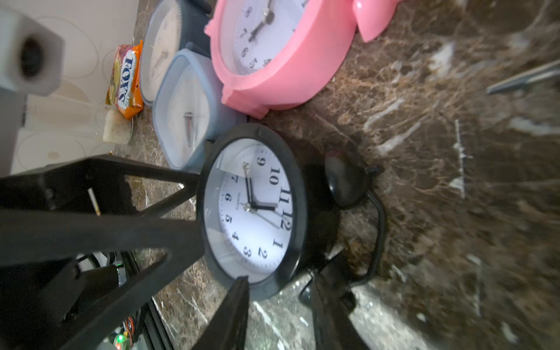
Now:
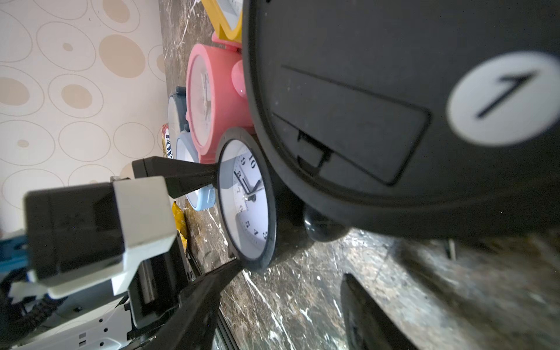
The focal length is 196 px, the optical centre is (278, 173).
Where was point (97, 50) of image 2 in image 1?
out of view
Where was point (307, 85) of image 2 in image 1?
out of view
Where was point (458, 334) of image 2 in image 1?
out of view
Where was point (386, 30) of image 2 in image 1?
out of view
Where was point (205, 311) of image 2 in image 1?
on the gripper
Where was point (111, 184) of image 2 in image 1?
moved
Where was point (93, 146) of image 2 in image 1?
out of view
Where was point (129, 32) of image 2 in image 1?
out of view
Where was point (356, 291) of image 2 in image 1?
on the gripper
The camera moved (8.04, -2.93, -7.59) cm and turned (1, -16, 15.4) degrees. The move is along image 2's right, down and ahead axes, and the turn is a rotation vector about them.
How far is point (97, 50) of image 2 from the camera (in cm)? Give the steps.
Match in image 1: out of view, so can't triangulate
Depth by eye ≈ 53.3 cm
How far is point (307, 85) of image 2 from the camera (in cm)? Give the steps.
Match in image 1: out of view, so can't triangulate
Depth by eye ≈ 6.6 cm
